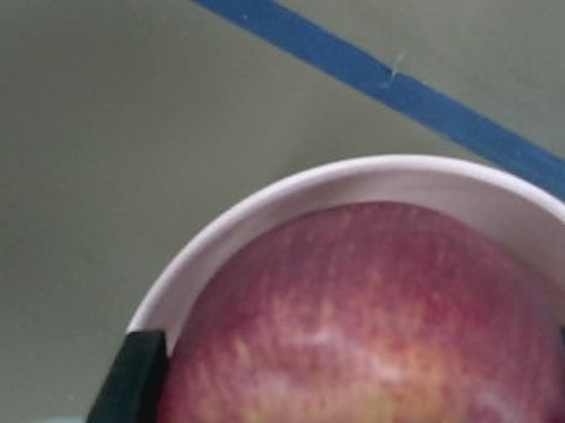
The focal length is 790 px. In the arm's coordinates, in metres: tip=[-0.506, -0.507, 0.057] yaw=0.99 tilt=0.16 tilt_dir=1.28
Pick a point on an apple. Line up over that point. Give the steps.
Apple: at (367, 420)
Spot straight below the gripper: (358, 368)
Error right in the picture ≈ -0.006 m
Error up in the picture ≈ 0.009 m, after correcting for the viewing angle (in raw pixels, the point is below the landing spot)
Picture right, in the arm's axes = (cos(yaw), sin(yaw)) = (cos(0.99), sin(0.99)) = (0.549, 0.836)
Picture up, in the arm's axes = (-sin(yaw), cos(yaw)) = (-0.836, 0.549)
Move = error right · picture right + error up · picture up = -0.006 · (0.549, 0.836) + 0.009 · (-0.836, 0.549) = (-0.011, 0.000) m
Target = tip + move = (-0.506, -0.507) + (-0.011, 0.000) = (-0.517, -0.507) m
Distance to move = √((-0.011)² + 0.000²) = 0.011 m
Lined up already (within 0.02 m)? 0.011 < 0.02, so yes
